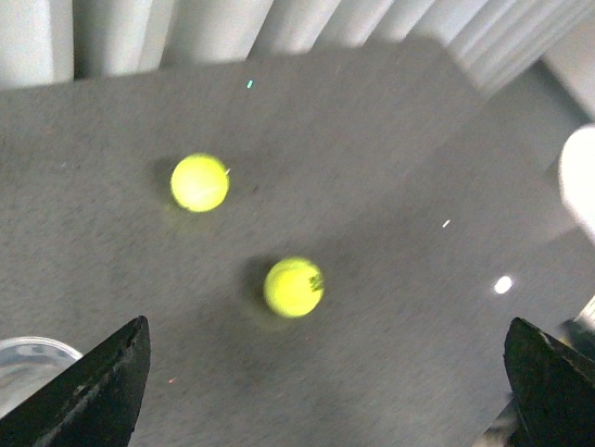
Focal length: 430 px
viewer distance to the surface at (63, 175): 47.7 cm
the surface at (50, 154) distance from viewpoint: 48.1 cm
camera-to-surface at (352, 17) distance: 74.5 cm
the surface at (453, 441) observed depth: 55.1 cm
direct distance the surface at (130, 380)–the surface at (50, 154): 47.7 cm
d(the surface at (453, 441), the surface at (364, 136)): 48.6 cm
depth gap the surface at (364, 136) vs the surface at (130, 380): 67.3 cm
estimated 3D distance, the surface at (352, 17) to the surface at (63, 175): 53.1 cm
